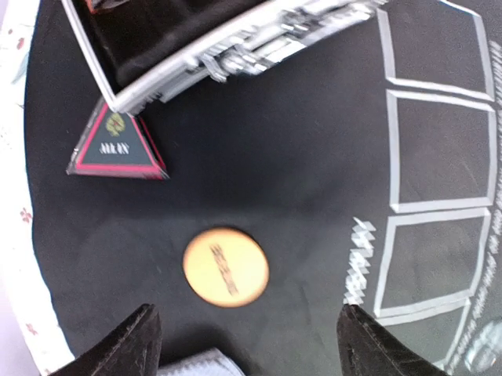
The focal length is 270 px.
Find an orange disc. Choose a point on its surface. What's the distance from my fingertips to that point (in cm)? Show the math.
Where the fingertips would meet: at (249, 319), depth ≈ 9.4 cm
Orange disc: at (225, 265), depth ≈ 15.1 cm
Ahead = object depth - fingertip depth = 15.1 - 9.4 = 5.7 cm
Right of the fingertips ≈ -1.4 cm
Down from the fingertips ≈ -0.4 cm
Straight-line distance = √(ahead² + right² + down²) = √(5.7² + (-1.4)² + (-0.4)²) = 5.9 cm
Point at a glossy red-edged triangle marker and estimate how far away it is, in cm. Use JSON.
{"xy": [115, 146], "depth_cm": 14.1}
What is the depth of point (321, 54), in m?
0.135
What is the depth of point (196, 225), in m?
0.150
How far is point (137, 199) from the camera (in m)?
0.149
